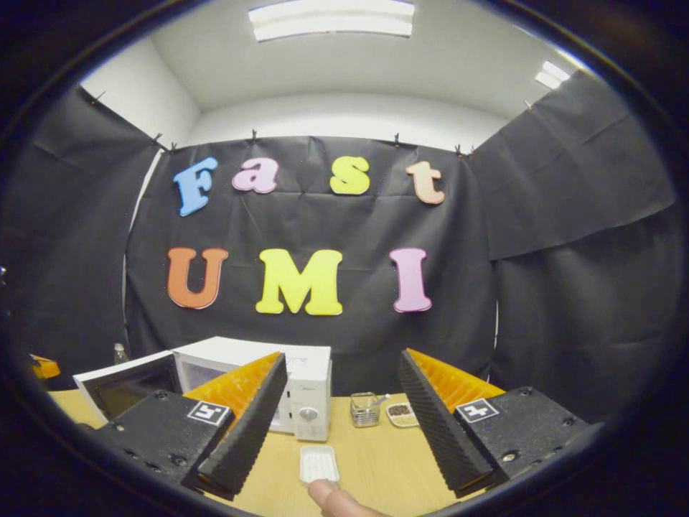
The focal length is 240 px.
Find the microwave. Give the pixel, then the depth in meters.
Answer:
[309, 374], 0.441 meters

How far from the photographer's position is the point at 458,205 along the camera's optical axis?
1.027 metres

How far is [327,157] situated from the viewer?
3.478ft

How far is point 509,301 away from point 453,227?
47.1 centimetres

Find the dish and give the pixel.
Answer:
[318, 463]

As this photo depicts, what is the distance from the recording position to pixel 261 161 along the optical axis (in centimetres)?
100.3

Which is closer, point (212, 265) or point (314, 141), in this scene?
point (212, 265)

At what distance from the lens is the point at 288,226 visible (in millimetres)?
950

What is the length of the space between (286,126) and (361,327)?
1.717 metres

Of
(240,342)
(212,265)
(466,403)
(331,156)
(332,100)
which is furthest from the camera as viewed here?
(332,100)

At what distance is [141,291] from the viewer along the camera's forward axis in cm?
73.0

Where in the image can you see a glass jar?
(363,409)

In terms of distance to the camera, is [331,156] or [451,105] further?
[451,105]

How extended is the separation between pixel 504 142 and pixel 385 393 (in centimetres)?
148.0

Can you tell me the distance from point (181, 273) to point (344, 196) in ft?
2.733

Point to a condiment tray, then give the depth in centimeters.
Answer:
(402, 413), 54.0 centimeters

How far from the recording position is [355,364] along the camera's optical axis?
0.827m

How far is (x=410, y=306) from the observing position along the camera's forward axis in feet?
2.954

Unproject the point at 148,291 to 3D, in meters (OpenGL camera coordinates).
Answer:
(-0.881, -0.167, -0.747)

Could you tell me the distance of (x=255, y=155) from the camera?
1008 millimetres

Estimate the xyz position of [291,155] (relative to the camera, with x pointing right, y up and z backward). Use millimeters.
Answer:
(-265, 596, -1039)
